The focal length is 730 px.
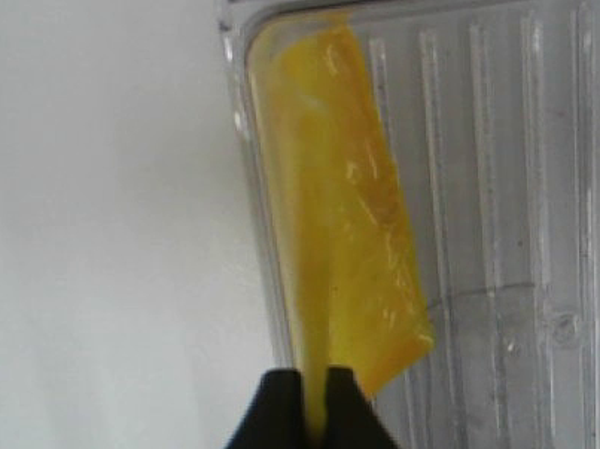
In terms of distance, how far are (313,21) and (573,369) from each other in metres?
0.11

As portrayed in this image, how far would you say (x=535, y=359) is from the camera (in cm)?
18.4

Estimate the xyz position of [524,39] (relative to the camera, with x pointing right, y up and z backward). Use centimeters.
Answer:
(4.9, 4.0, -16.1)

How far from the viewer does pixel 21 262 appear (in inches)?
6.92

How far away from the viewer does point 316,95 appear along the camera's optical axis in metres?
0.16

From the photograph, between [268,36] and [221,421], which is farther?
[221,421]

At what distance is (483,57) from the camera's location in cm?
16.2

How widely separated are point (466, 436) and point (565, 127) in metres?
0.08

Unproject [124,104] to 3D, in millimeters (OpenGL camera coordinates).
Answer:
(-39, 27, -165)

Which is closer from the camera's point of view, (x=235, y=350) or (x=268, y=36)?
(x=268, y=36)

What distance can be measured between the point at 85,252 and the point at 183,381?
41 millimetres

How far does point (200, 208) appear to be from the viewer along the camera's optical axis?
172 mm

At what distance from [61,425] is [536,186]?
13.2 centimetres

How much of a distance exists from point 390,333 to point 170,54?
81 millimetres

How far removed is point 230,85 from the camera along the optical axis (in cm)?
16.4

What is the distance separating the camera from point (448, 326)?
0.595ft

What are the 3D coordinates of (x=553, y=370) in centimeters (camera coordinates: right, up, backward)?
(6.3, -3.7, -18.5)

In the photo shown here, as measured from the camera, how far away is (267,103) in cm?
16.4

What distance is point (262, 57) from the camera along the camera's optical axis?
0.16m

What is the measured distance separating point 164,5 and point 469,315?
10.2cm

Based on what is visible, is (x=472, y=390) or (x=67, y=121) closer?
(x=67, y=121)
